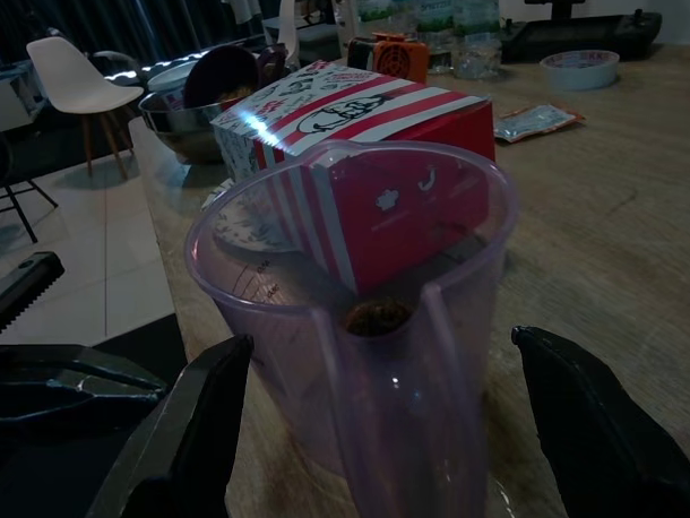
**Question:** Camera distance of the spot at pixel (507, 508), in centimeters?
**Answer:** Approximately 16.0 centimeters.

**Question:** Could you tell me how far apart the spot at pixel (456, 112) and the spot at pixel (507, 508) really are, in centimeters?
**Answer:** Approximately 17.5 centimeters.

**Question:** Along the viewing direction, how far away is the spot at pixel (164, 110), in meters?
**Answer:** Approximately 0.508 meters.

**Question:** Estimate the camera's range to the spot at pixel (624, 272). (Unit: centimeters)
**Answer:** Approximately 24.7 centimeters.

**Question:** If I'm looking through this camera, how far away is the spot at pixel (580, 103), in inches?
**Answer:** Approximately 17.8 inches.

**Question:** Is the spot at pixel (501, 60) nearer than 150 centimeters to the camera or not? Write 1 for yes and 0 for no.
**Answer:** 1

